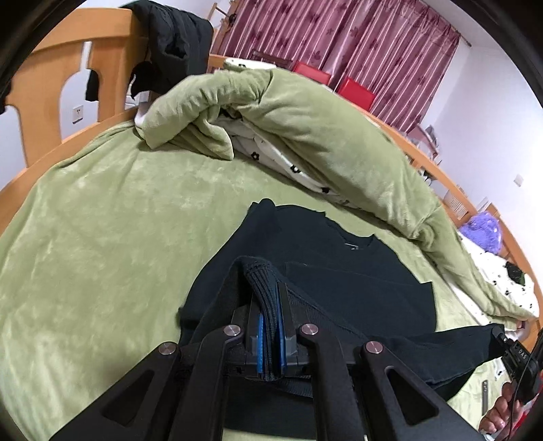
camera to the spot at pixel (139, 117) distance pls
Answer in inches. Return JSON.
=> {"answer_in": 17.4}
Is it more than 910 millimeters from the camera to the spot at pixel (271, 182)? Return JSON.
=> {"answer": false}
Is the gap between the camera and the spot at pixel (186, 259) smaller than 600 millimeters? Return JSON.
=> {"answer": true}
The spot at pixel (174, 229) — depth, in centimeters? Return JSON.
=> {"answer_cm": 31.5}
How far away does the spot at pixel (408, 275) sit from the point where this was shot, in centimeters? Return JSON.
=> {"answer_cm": 45.2}
